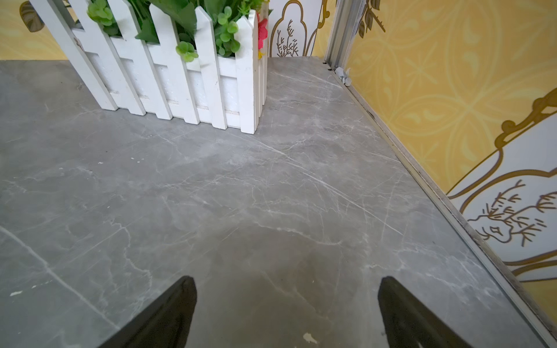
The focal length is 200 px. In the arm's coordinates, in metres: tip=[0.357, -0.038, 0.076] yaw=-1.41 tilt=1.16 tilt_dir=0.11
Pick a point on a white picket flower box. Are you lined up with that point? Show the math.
White picket flower box: at (187, 90)
Where the gripper would land if it went straight down: (273, 310)
Error right in the image ≈ -0.113 m
Error up in the image ≈ 0.194 m
Image right, in the arm's axes = (cos(yaw), sin(yaw)) = (cos(-1.41), sin(-1.41)) = (0.160, -0.987)
Image up, in the arm's axes = (-sin(yaw), cos(yaw)) = (0.987, 0.160)
Move = error right * image right + error up * image up = -0.113 * (0.160, -0.987) + 0.194 * (0.987, 0.160) = (0.173, 0.143) m
New position = tip + move = (0.357, -0.038) + (0.173, 0.143) = (0.530, 0.105) m
Distance to move = sqrt(0.173^2 + 0.143^2) = 0.224 m
Lined up (within 0.02 m)? 0.224 >= 0.02, so no
